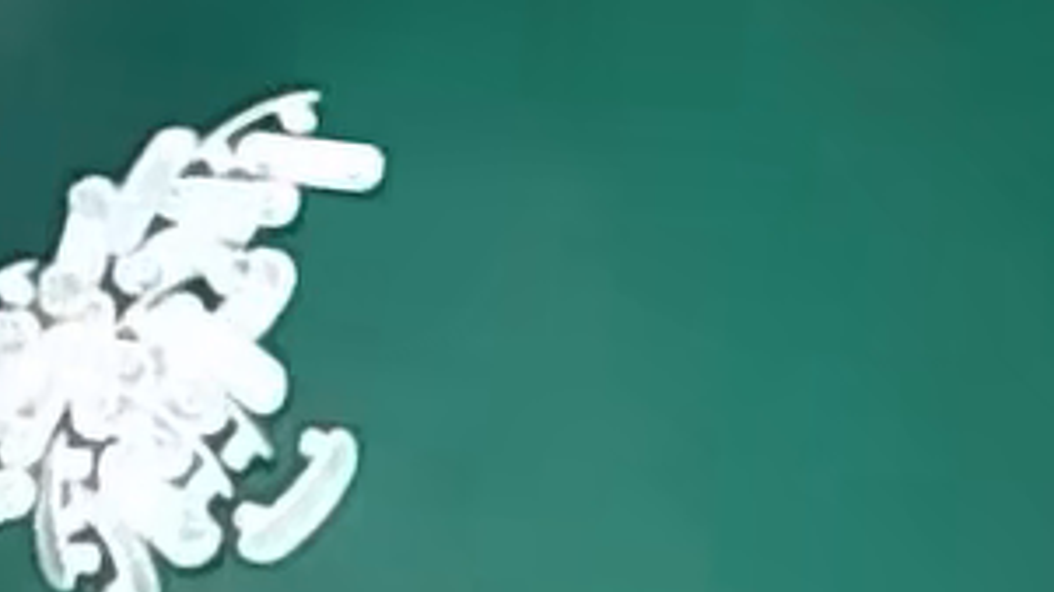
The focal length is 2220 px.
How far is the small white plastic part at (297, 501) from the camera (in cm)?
39.6
